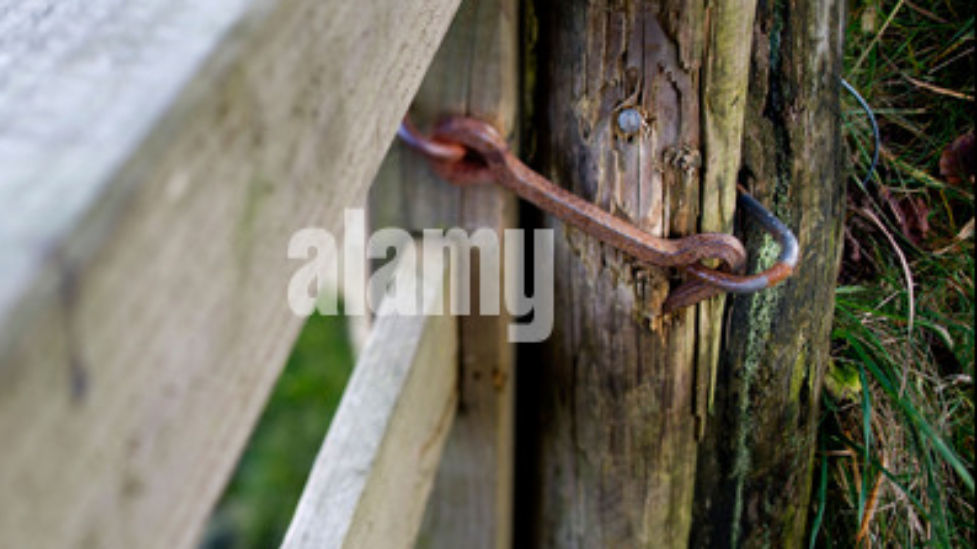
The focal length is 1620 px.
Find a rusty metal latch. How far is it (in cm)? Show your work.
Location: (685, 254)
Edges: (399, 131), (783, 279)
Span in the image = √((783 - 399)² + (279 - 131)²) = 412 px
Real span ≈ 19.2 cm
Distance = focal length · real span / span in the image = 1620 · 19.2 / 412 = 75.5 cm
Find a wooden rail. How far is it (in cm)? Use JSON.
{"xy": [365, 488], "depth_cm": 74.6}
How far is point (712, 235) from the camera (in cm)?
74.2
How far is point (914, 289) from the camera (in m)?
0.858
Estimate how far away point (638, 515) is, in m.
0.857
